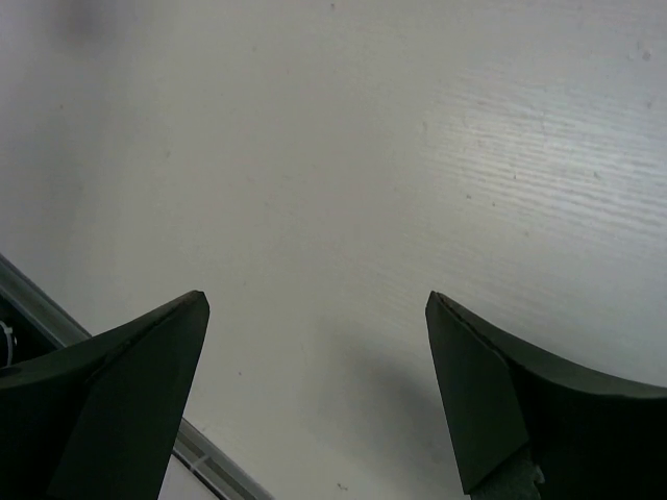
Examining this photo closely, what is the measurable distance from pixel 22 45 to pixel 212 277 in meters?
0.440

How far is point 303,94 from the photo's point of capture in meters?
0.285

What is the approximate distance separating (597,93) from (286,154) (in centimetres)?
18.9

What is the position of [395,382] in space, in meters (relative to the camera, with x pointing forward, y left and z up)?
(0.248, -0.037, -0.077)

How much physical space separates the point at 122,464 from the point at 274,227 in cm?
21.7

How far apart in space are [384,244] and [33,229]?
456 mm

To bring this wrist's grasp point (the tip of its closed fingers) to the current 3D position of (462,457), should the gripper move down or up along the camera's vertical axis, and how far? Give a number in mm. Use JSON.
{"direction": "down", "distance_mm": 39}

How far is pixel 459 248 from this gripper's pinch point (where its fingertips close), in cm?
11.3

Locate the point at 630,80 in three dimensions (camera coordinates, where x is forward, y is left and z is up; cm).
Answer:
(19.0, -13.9, 8.3)

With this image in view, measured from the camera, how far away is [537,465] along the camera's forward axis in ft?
0.233

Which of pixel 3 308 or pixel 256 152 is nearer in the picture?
pixel 256 152

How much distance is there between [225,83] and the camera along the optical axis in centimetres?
32.4

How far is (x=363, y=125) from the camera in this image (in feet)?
0.855

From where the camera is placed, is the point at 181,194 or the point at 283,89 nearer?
the point at 283,89

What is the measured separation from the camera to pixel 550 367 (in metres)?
0.081

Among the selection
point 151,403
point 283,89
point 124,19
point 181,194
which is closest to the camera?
point 151,403

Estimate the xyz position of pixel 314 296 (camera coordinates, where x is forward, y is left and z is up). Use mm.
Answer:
(279, 13, -27)

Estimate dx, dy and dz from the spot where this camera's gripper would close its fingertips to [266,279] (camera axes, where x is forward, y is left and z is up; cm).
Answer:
(15.0, 4.3, -0.1)

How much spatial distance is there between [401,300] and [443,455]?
92mm

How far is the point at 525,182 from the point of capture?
0.695 ft

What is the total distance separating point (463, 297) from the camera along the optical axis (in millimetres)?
228

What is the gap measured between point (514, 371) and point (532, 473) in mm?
18

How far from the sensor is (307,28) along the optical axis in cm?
28.3

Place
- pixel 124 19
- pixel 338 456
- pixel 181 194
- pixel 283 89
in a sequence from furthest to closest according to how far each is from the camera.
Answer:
pixel 124 19
pixel 181 194
pixel 283 89
pixel 338 456

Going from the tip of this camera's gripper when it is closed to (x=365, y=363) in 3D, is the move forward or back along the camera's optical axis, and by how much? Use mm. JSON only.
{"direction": "forward", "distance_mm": 109}

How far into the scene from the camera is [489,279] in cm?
22.1

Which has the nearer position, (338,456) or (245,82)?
(338,456)
